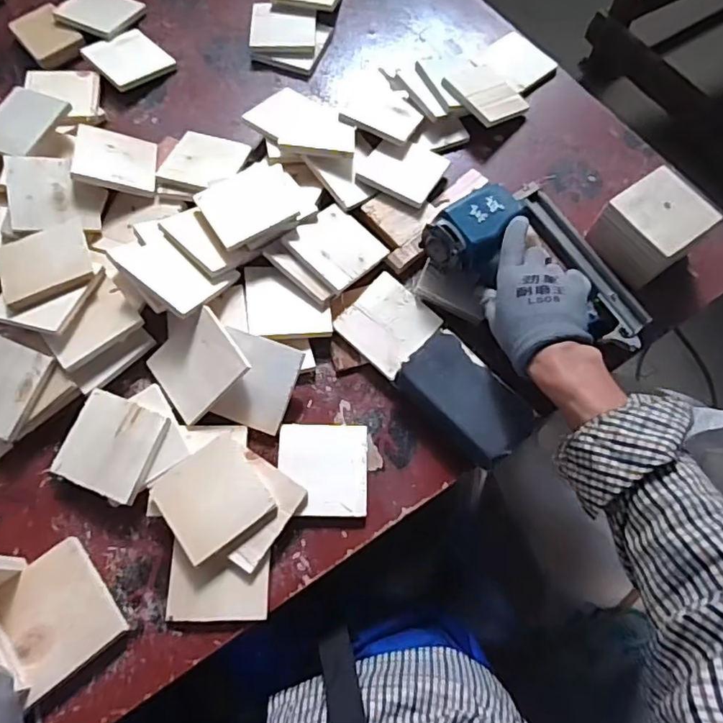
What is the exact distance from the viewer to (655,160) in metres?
0.72

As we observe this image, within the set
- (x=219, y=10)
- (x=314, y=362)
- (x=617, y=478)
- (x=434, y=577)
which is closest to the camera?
(x=617, y=478)

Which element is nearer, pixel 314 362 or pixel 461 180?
pixel 314 362

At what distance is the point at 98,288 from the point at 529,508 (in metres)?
0.58

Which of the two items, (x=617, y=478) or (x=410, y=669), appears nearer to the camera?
(x=617, y=478)

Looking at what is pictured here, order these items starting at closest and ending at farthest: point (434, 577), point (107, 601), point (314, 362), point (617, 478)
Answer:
point (617, 478)
point (107, 601)
point (314, 362)
point (434, 577)

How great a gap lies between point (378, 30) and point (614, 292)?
50.2 cm

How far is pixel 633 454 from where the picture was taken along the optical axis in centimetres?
42.1

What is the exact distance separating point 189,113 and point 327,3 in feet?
0.83

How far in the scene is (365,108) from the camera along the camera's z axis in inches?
27.64

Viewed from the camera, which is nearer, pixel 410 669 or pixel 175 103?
pixel 410 669

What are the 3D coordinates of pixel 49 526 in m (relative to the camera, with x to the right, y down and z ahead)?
(-0.302, 0.159, 0.549)

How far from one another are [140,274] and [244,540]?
0.29 metres

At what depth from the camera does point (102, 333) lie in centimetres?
58.2

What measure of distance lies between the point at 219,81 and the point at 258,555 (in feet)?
1.99

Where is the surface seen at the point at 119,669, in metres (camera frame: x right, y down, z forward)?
(-0.212, 0.270, 0.498)

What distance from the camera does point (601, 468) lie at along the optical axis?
43.5 centimetres

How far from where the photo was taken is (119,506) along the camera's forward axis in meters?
0.54

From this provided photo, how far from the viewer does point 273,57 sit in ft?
2.50

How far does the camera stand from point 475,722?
0.46 metres

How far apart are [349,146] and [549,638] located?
2.340ft

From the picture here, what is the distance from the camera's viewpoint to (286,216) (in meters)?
0.62

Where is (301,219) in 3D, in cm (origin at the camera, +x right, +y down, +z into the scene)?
(-6.7, -16.0, 63.4)
